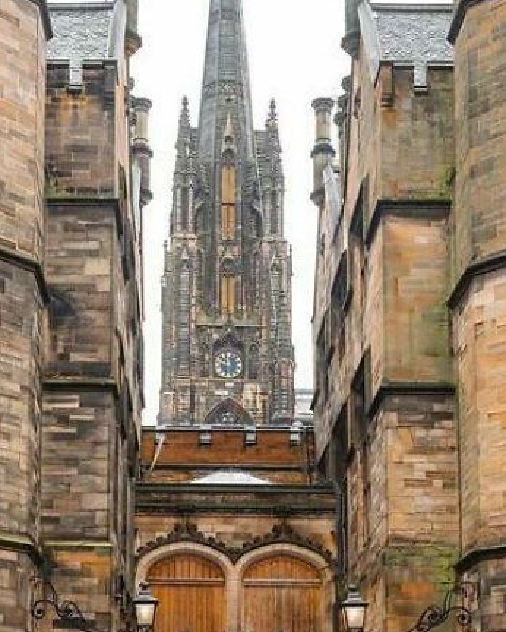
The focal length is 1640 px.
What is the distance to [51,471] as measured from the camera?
27049 mm

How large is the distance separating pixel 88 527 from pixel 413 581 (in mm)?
5415

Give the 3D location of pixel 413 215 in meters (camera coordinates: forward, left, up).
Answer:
(28.42, -2.77, 1.73)

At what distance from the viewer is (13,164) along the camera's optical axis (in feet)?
84.1

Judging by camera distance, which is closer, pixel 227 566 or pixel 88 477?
pixel 88 477

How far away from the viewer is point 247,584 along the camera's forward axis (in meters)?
36.0

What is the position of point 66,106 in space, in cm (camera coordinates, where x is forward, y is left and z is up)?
(2883, 327, 368)

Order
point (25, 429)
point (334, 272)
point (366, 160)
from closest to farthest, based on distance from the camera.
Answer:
point (25, 429)
point (366, 160)
point (334, 272)

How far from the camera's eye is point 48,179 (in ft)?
93.1

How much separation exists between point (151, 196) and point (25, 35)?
66.6ft

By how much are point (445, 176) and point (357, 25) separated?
6.04 meters

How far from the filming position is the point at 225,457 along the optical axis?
45.6m

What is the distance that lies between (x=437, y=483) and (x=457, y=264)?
12.2ft

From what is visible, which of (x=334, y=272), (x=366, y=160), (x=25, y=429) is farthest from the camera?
(x=334, y=272)

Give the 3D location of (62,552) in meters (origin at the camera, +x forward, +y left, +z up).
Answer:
(26.67, 3.13, -3.87)

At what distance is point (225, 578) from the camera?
35987 millimetres

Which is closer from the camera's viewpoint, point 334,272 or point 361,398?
point 361,398

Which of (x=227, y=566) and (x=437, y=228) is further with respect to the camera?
(x=227, y=566)

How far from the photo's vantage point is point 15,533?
24.3m

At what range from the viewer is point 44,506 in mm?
26921

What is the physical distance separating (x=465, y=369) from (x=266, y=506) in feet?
35.8

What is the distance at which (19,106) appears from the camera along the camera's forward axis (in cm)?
2598

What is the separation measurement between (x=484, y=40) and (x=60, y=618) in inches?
452
